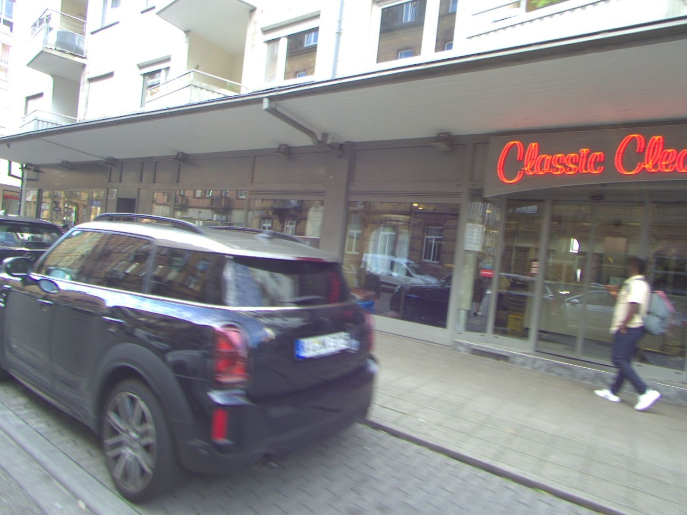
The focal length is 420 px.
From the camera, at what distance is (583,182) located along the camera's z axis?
5707 millimetres

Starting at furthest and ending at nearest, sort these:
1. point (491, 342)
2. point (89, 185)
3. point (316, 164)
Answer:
point (89, 185) > point (316, 164) > point (491, 342)

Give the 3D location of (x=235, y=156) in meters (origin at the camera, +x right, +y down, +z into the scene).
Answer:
(-2.53, -2.30, 10.23)

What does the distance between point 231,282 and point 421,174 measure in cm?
551

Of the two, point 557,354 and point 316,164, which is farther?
point 316,164

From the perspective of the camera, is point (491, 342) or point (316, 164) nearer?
point (491, 342)

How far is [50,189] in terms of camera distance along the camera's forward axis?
53.6 ft

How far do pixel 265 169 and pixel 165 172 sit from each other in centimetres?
393

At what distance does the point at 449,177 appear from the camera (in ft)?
22.9

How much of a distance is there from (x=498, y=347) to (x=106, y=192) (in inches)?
496

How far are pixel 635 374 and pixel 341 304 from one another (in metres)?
3.71

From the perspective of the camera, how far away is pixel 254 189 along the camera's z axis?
9734mm

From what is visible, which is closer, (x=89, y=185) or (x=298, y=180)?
(x=298, y=180)

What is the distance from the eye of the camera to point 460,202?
6810 millimetres

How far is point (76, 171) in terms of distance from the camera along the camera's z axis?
15182mm

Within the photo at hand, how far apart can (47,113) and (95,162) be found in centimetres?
351

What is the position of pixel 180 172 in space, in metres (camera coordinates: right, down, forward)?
(-4.28, -2.17, 11.49)

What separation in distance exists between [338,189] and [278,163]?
1878mm

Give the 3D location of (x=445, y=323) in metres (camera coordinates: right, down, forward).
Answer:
(1.73, 1.07, 7.04)

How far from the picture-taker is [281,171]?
930 centimetres

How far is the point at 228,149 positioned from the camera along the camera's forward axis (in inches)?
401

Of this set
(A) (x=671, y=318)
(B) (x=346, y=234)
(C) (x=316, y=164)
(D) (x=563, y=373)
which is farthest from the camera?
(C) (x=316, y=164)

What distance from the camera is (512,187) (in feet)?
20.6
